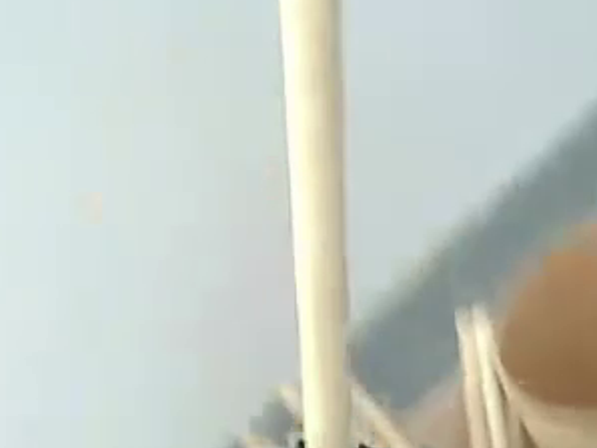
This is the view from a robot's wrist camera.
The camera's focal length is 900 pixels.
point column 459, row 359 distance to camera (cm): 49.7
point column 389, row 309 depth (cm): 55.0
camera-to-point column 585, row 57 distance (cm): 60.4
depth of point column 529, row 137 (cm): 60.0
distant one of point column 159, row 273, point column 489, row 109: point column 489, row 109
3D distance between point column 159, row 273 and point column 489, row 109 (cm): 23.4
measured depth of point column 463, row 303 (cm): 52.7
